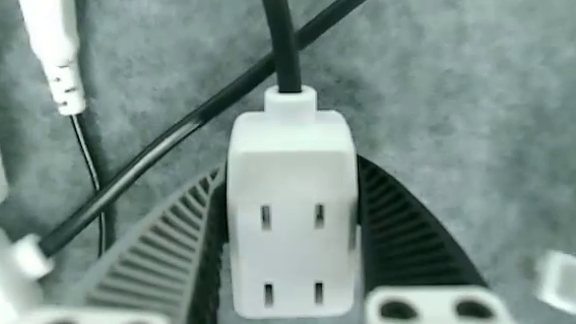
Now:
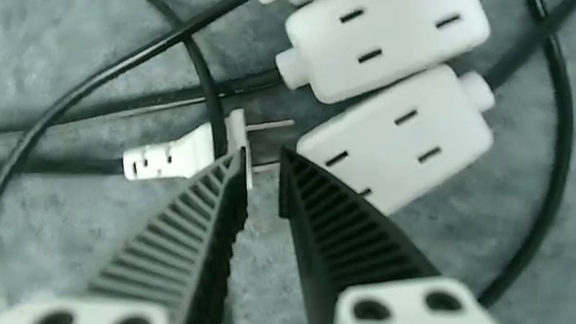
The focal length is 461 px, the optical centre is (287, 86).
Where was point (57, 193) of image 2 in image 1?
out of view
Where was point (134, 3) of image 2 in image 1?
out of view
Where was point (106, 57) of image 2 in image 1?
out of view
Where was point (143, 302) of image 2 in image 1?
on the gripper
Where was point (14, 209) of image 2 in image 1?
out of view
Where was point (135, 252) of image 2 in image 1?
on the gripper
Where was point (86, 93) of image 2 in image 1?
out of view
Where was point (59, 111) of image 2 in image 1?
out of view
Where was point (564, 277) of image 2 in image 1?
out of view
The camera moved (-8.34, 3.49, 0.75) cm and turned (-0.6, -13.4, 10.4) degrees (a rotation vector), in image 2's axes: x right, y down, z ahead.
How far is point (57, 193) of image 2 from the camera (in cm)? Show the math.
Match in image 1: out of view, so can't triangulate
Estimated depth ≈ 13.2 cm
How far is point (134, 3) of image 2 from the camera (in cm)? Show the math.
Match in image 1: out of view, so can't triangulate
Estimated depth ≈ 12.6 cm
